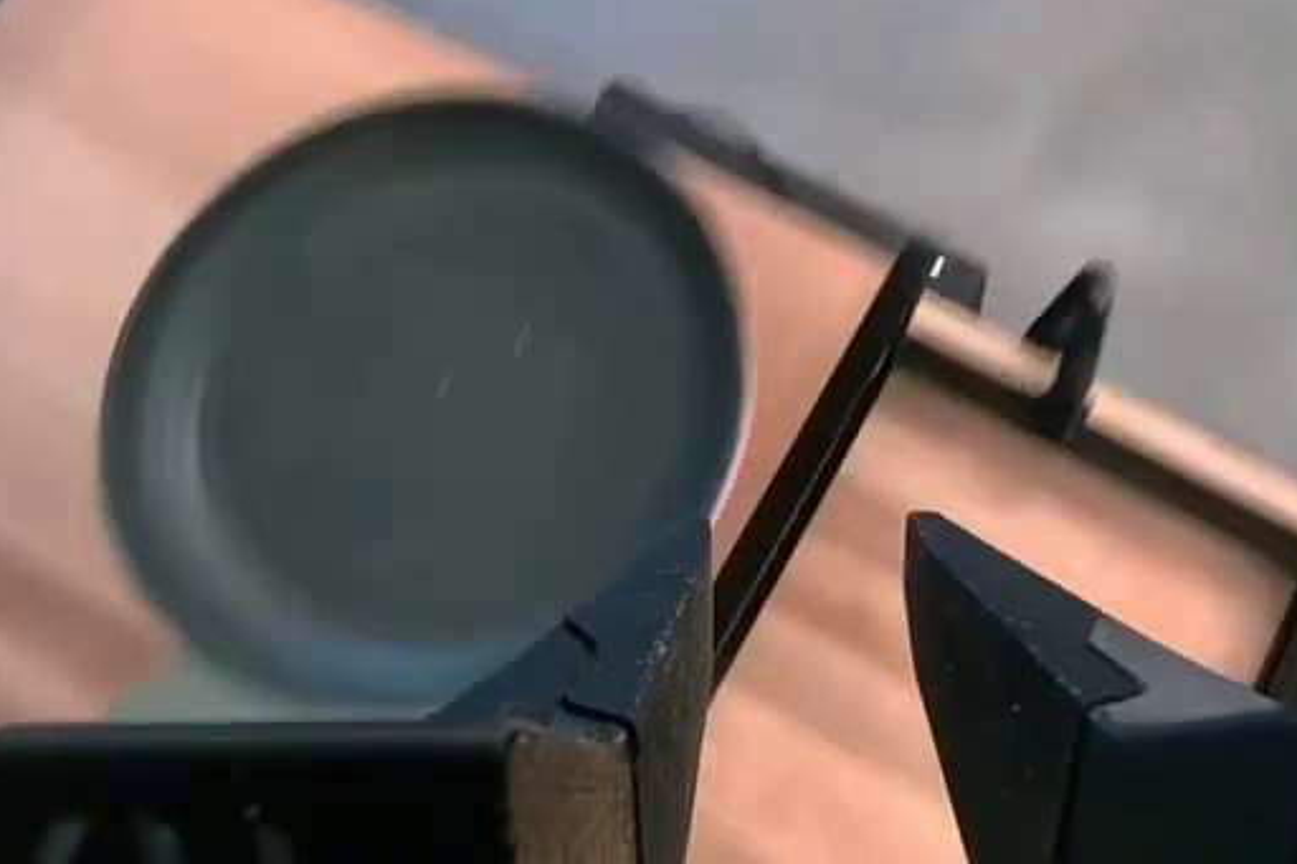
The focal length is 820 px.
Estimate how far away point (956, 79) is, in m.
1.42
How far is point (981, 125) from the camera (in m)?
1.40
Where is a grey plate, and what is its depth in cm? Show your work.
Position in the image: (426, 393)
Endpoints: (144, 586), (678, 196)
Apparent size = √((678 - 144)² + (586 - 196)²) = 661 px
Physical size ≈ 19.3 cm
Distance = focal length · physical size / apparent size = 820 · 19.3 / 661 = 23.9 cm
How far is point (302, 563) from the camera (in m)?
0.25
